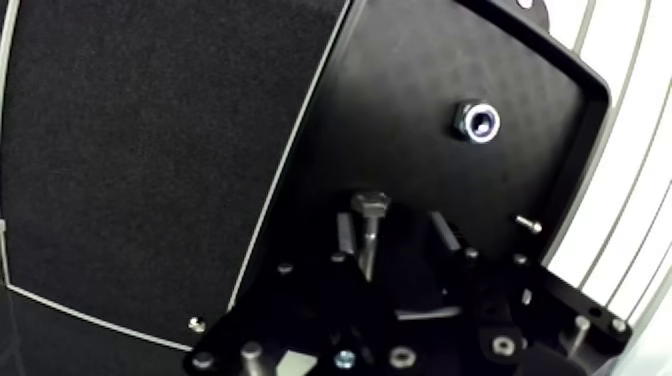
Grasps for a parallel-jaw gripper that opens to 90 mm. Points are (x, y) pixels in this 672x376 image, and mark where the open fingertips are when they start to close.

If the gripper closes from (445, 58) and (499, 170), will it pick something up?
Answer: Yes

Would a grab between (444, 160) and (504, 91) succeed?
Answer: Yes

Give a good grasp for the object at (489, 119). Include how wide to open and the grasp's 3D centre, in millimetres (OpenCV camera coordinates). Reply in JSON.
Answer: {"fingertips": [[457, 164], [482, 78]], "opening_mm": 44, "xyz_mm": [72, -34, 173]}

